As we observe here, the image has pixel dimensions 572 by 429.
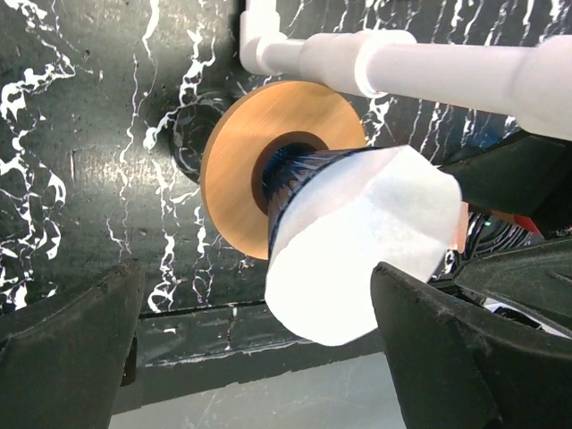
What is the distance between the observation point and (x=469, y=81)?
0.530 feet

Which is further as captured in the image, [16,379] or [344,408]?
[344,408]

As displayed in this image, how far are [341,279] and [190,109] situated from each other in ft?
0.74

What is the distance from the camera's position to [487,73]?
15.4 centimetres

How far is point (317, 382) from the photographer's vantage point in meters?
0.58

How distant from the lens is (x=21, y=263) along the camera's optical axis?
32.1 centimetres

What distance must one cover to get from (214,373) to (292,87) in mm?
378

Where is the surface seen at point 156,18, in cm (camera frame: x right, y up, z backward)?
(-10.5, 15.9, -30.7)

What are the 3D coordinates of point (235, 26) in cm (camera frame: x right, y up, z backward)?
(-4.5, 16.6, -34.0)

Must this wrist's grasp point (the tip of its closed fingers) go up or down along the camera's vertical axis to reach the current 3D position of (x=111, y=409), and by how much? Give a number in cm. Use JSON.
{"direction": "down", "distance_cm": 4.1}

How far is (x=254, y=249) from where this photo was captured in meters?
0.26

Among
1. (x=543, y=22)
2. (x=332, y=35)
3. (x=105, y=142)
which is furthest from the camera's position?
(x=543, y=22)

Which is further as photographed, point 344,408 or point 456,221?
point 344,408

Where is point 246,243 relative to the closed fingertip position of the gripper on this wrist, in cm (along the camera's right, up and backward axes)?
(-1.5, 0.0, -10.8)

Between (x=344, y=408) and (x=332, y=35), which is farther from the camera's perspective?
(x=344, y=408)

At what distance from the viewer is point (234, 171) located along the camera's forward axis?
23.3 centimetres

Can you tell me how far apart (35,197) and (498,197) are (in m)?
0.35

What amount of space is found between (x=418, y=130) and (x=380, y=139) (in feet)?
0.20

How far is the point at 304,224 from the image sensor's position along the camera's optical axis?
16.0 cm

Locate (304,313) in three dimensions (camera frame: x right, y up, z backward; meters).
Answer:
(0.009, -0.048, -0.188)

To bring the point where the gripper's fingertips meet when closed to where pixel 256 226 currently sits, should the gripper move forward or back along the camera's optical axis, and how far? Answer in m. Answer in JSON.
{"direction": "forward", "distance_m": 0.106}

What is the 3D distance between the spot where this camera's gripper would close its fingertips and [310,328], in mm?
64

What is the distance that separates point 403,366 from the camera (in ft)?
0.38

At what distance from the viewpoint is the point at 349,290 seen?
192 millimetres

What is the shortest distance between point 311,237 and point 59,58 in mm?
255

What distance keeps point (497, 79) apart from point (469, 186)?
0.370ft

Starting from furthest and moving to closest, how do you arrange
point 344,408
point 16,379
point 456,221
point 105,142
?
1. point 344,408
2. point 105,142
3. point 456,221
4. point 16,379
